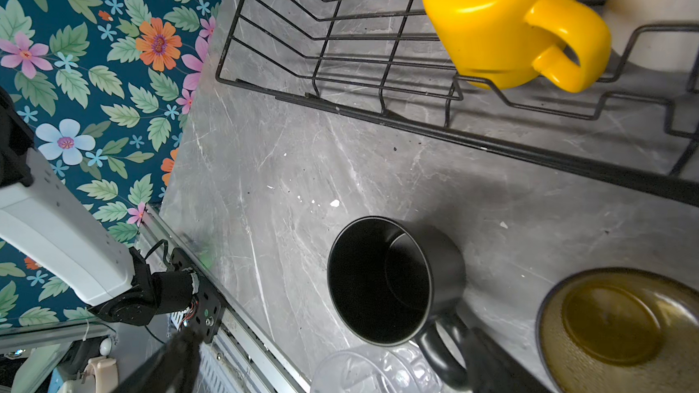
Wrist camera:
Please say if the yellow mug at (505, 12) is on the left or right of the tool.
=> Right.
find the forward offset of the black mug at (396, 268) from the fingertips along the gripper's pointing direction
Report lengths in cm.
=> Around 14.7 cm.
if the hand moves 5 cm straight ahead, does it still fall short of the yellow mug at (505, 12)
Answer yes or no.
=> Yes.
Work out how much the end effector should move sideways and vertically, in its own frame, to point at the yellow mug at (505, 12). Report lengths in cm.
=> 9.7 cm to the right; 9.8 cm up.
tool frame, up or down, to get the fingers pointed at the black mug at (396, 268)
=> Down.
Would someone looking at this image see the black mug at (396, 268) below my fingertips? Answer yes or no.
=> No.
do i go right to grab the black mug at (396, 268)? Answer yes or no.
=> Yes.
